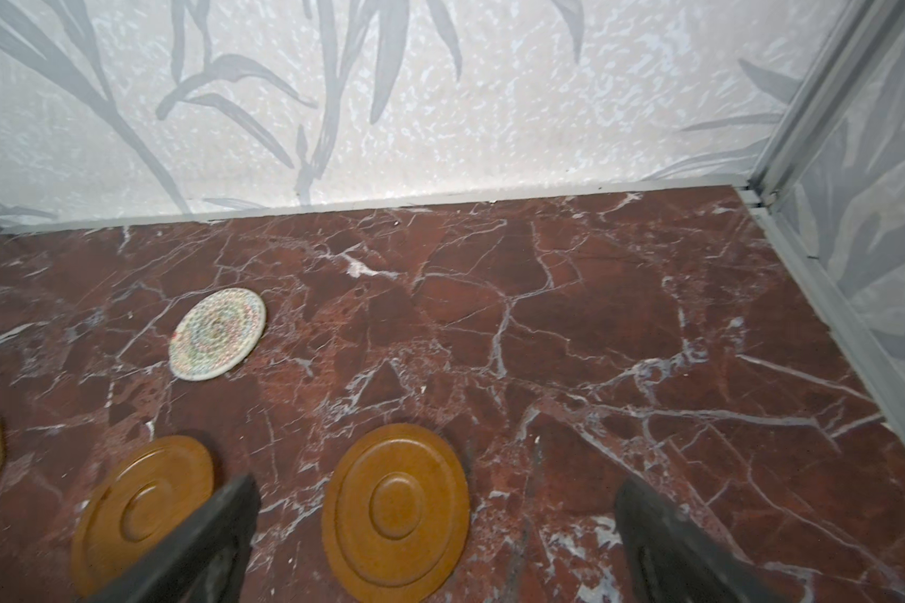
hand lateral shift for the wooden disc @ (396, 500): left by 0.023 metres
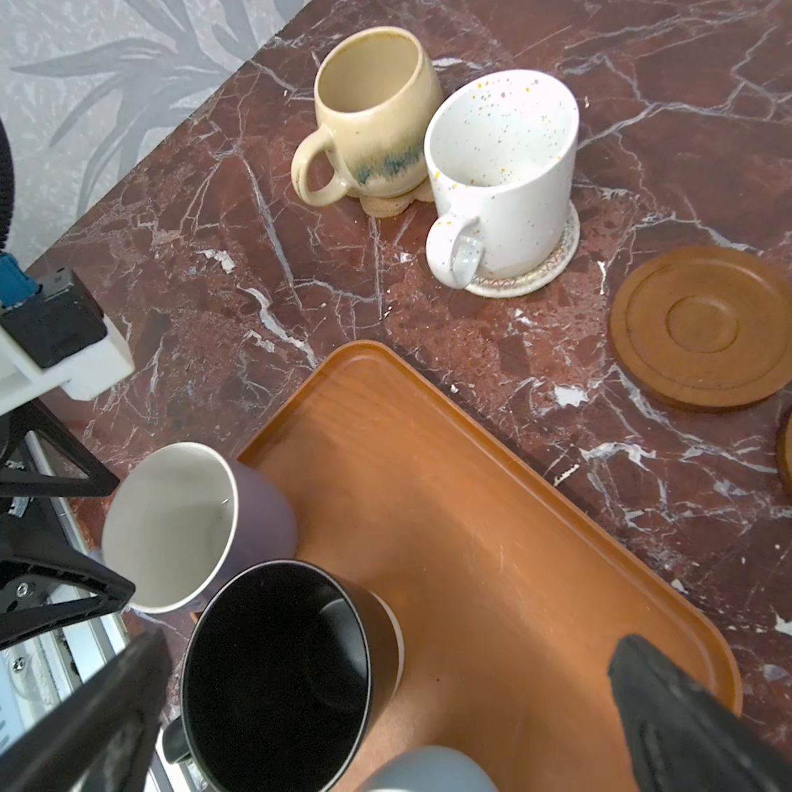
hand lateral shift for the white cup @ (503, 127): right by 0.087 metres
